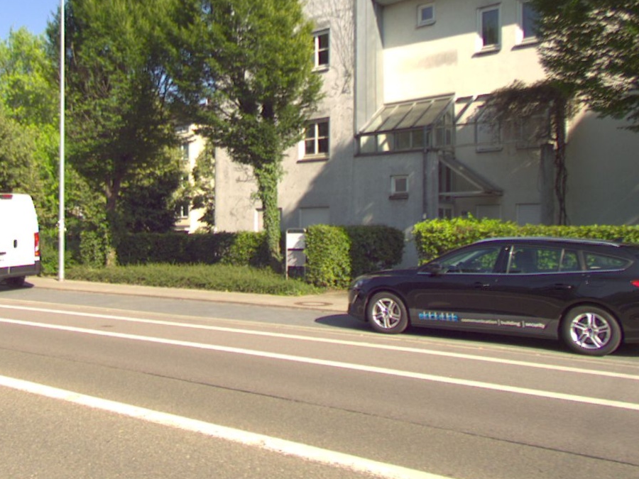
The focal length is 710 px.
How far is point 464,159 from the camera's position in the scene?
2183 cm

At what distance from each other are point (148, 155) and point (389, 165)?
23.2 ft

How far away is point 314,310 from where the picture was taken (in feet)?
45.8

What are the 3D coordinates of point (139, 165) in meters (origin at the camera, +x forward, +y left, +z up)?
(21.79, 5.66, 2.27)

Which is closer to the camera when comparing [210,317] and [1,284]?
[210,317]

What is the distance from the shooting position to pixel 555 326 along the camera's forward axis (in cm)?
1011

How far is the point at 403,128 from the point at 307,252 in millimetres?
4627

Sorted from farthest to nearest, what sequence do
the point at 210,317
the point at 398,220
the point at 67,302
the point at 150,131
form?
the point at 398,220 → the point at 150,131 → the point at 67,302 → the point at 210,317

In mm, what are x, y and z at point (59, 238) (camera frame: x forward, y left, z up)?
(23573, 8990, 9)

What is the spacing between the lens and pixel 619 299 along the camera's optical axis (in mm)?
9719

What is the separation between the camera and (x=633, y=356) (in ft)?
32.3

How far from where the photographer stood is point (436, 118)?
21.1 meters

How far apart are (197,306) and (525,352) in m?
7.06

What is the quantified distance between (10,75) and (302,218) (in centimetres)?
3280

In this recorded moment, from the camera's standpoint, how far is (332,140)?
22.7 m

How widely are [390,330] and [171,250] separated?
1350cm

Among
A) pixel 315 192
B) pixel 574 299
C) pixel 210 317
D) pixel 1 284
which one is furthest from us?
pixel 315 192

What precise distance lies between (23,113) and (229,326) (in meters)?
40.7

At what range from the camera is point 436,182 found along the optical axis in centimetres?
2088

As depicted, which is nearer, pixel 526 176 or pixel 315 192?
pixel 526 176

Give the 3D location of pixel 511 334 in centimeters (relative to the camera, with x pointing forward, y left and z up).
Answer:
(1042, -253, -124)

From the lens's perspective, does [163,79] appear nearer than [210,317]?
No

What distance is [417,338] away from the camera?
1086 cm
